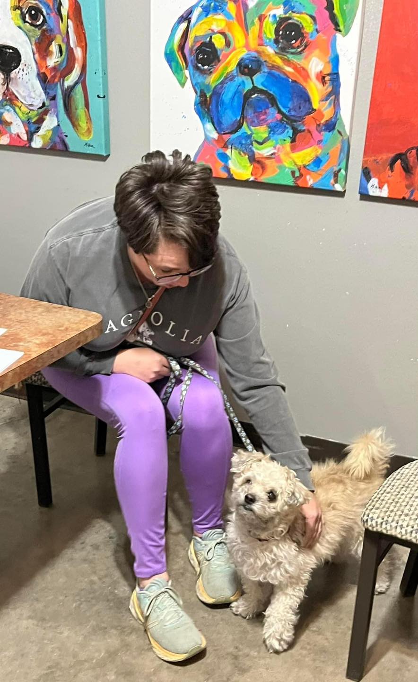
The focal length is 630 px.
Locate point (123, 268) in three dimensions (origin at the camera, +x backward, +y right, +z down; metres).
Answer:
(-1.34, -0.18, -0.15)

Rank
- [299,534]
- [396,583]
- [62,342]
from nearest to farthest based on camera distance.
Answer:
[62,342], [299,534], [396,583]

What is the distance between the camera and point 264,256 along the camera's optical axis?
181 centimetres

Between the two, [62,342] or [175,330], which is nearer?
[62,342]

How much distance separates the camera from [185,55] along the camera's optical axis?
163 cm

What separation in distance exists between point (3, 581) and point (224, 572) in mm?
526

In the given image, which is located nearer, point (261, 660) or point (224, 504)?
point (261, 660)

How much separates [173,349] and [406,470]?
1.87 feet

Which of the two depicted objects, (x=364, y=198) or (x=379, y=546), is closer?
(x=379, y=546)

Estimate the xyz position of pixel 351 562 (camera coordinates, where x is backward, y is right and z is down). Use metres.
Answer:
(-1.62, 0.37, 0.57)

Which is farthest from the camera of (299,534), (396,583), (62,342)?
(396,583)

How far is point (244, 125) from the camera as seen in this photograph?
5.39ft

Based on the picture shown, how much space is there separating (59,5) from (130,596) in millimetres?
1530

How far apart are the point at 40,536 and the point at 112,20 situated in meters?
1.39

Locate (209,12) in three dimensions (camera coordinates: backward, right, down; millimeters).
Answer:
(-1573, 2, -815)

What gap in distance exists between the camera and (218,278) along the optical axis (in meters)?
1.38

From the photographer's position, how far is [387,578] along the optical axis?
5.03ft

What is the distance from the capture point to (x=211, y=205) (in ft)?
3.84

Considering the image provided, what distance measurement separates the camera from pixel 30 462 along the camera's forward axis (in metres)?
1.96

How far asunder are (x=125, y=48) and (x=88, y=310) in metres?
0.83

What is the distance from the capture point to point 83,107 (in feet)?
5.90

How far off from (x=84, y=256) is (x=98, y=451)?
86cm

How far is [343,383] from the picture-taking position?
6.09 feet
